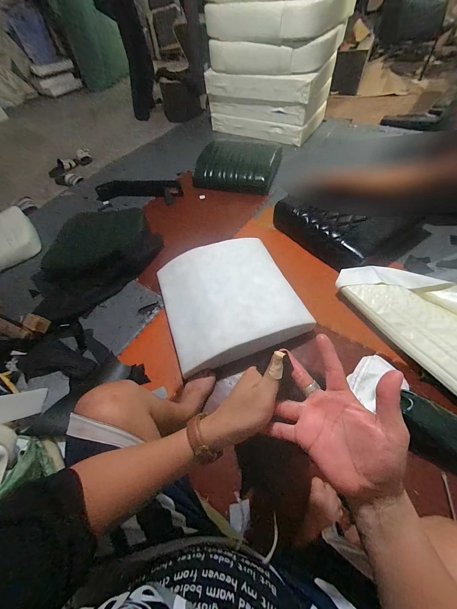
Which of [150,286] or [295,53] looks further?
[295,53]

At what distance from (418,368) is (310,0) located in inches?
83.86

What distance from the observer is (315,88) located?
5.225 feet

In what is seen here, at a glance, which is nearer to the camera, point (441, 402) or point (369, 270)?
point (441, 402)

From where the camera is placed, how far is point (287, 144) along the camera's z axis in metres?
1.772

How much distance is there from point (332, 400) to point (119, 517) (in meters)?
0.295

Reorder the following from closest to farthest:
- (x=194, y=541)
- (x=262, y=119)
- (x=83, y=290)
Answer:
(x=194, y=541), (x=83, y=290), (x=262, y=119)

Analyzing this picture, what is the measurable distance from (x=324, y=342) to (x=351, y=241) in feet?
2.943

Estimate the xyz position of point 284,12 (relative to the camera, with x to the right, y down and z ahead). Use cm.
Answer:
(33.1, -172.9, 136.8)

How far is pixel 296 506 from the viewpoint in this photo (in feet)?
2.034

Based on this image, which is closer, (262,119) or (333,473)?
(333,473)

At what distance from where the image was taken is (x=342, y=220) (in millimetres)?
1037

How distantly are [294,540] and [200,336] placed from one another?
23.54 inches

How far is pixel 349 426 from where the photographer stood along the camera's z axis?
0.262 m

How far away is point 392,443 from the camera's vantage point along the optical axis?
0.763 feet

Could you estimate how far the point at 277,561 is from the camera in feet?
1.867

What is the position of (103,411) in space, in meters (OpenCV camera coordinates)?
(-0.201, 0.172, 0.373)

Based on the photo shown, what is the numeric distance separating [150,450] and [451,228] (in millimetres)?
1622

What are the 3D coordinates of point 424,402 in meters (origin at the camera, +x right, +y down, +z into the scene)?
(0.531, 0.266, 0.627)

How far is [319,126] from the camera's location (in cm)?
197.0

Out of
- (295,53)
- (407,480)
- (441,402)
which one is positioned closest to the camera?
(407,480)

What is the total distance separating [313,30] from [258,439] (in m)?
2.328

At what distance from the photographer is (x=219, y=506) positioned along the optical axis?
650mm
